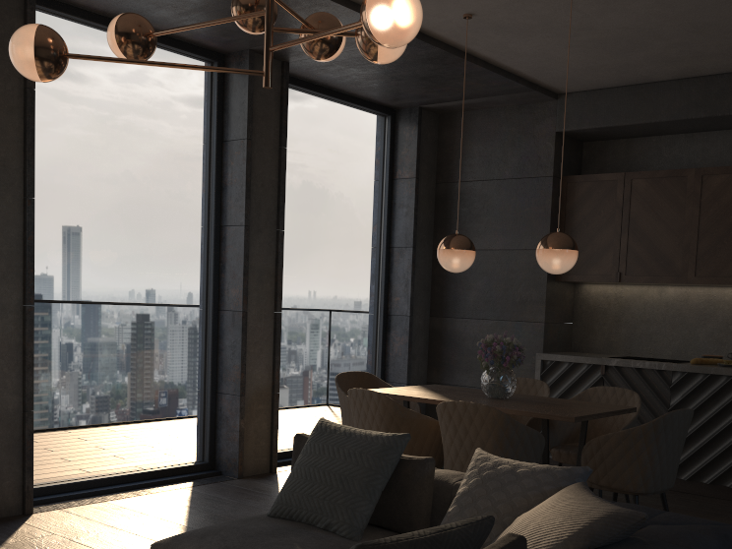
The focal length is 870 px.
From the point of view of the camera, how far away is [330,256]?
732 cm

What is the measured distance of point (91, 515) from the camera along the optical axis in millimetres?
5042

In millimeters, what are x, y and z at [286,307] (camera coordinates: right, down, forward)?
(-625, 265, 6951)

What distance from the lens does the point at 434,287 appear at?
7.91m

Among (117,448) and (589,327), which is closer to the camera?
(117,448)

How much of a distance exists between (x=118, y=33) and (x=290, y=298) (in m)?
3.60

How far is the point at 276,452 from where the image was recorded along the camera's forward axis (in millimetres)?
6464

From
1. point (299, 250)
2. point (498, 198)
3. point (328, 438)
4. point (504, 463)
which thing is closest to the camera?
point (504, 463)

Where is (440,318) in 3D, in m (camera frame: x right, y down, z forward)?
(0.67, 0.40, 7.84)

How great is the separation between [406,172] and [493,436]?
12.9 feet

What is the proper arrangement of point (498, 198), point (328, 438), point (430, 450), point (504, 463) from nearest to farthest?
1. point (504, 463)
2. point (328, 438)
3. point (430, 450)
4. point (498, 198)

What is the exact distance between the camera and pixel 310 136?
7143 millimetres

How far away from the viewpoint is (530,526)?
2778mm

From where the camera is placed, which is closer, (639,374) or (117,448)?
(117,448)

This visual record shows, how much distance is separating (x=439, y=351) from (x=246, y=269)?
230cm

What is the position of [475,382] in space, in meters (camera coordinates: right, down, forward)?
(0.96, 0.94, 7.55)

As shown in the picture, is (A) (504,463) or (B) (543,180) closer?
(A) (504,463)

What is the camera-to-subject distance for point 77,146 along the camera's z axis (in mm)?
5620

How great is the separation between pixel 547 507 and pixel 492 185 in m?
4.98

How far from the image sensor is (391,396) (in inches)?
202

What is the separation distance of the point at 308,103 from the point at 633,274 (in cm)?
290

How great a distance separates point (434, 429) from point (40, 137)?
2931mm

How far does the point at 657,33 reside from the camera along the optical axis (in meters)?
5.55
